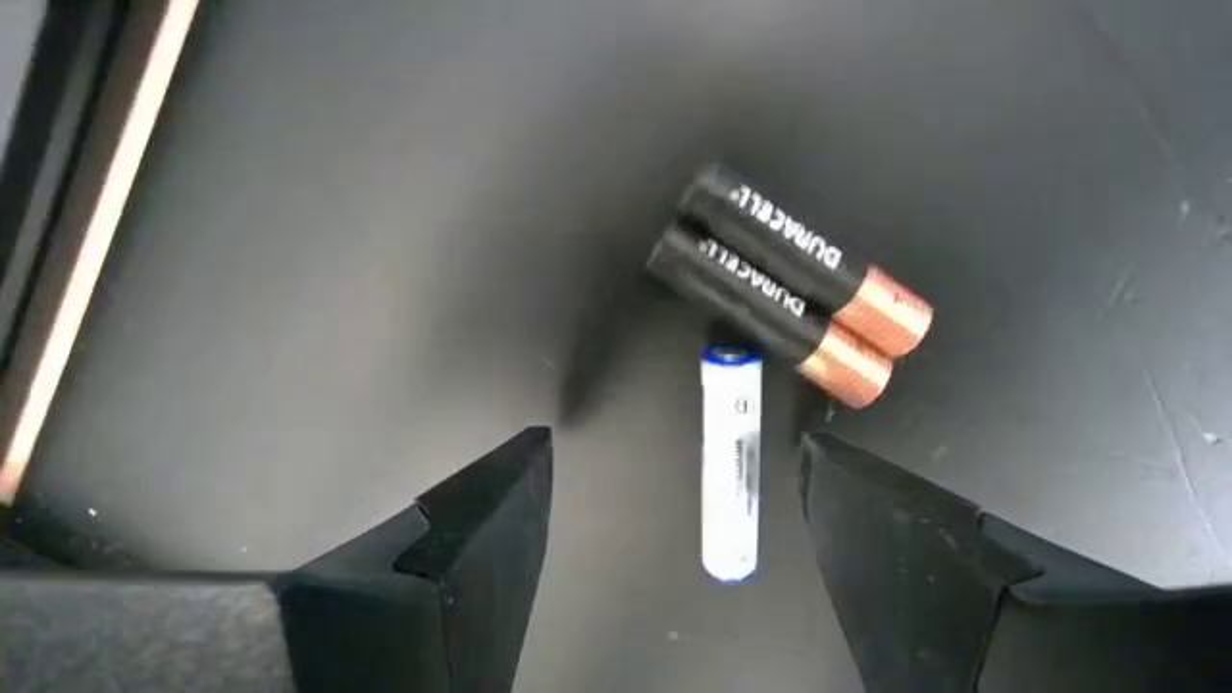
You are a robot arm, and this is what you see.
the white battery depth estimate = 0.106 metres
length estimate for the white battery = 0.042 metres
